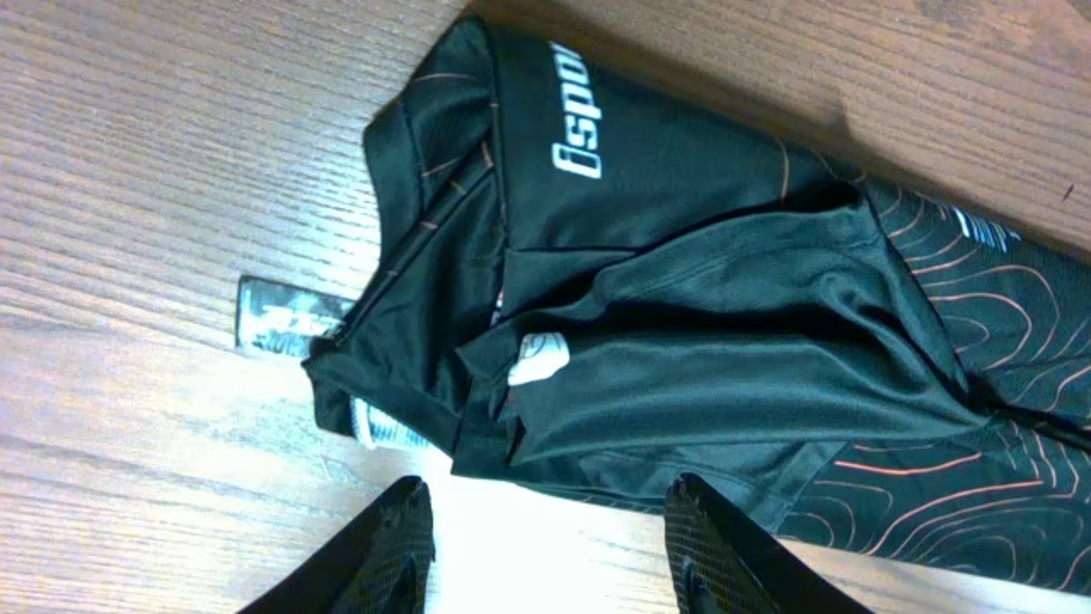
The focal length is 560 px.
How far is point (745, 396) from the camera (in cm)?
20.4
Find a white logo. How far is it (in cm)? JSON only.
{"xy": [577, 161], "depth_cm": 16.2}
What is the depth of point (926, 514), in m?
0.269
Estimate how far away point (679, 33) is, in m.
0.175
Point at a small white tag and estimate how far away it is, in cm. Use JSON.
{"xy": [542, 348], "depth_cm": 18.7}
